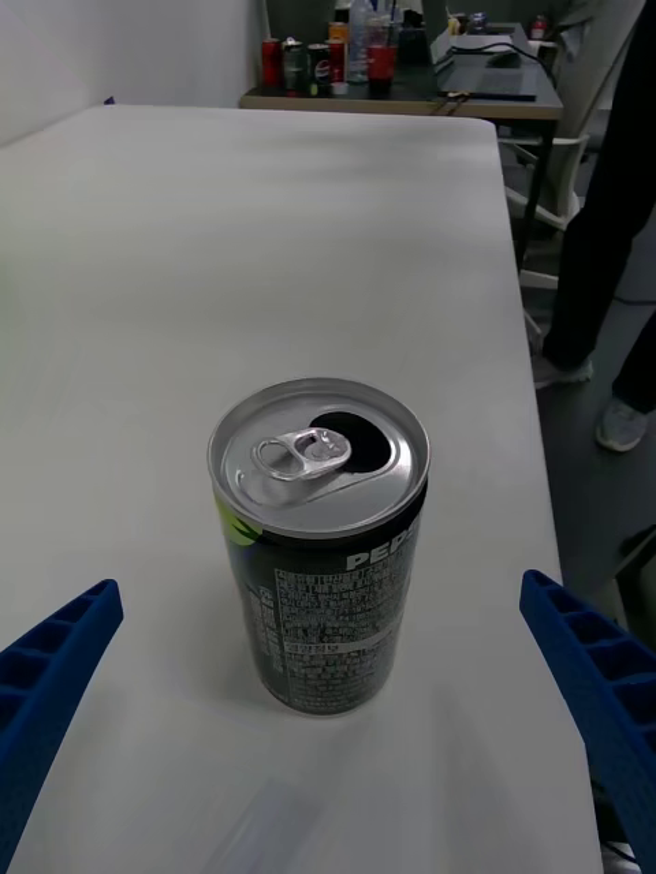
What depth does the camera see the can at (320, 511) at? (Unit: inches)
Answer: 4.5 in.
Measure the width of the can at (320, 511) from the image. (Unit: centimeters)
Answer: 4.8 cm.
